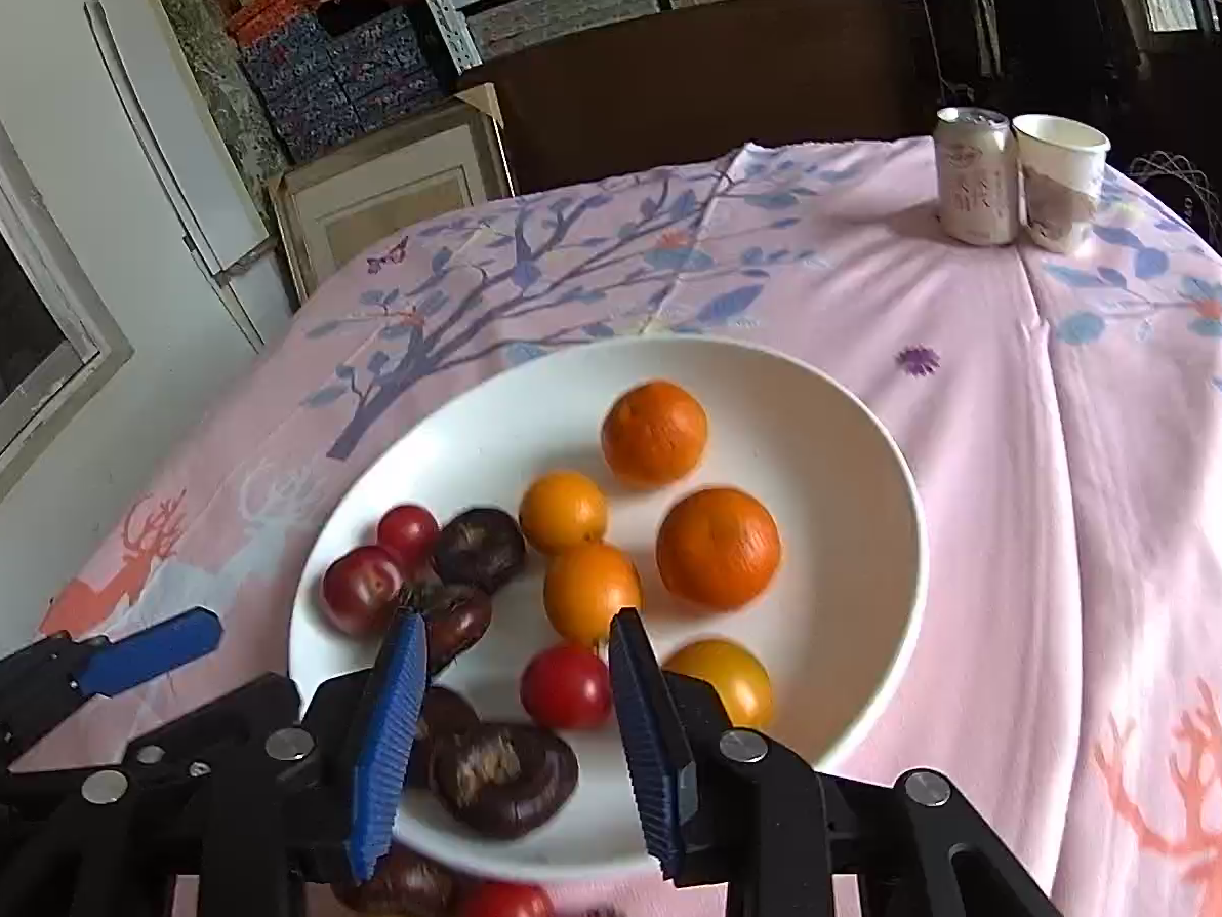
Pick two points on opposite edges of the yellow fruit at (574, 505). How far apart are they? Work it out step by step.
Physical size: about 3.6 cm
Endpoints: (520, 523), (605, 496)
Size in the image = sqrt((605 - 520)^2 + (523 - 496)^2) = 89 px
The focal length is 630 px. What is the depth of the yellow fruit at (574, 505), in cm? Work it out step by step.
Distance from the camera = focal length * physical size / size in the image = 630 * 3.6 / 89 = 25.5 cm
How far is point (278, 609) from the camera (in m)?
0.32
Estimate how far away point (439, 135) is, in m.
1.19
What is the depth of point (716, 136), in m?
1.04
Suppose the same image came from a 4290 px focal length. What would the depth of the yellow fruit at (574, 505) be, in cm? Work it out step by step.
Distance from the camera = focal length * physical size / size in the image = 4290 * 3.6 / 89 = 173.5 cm
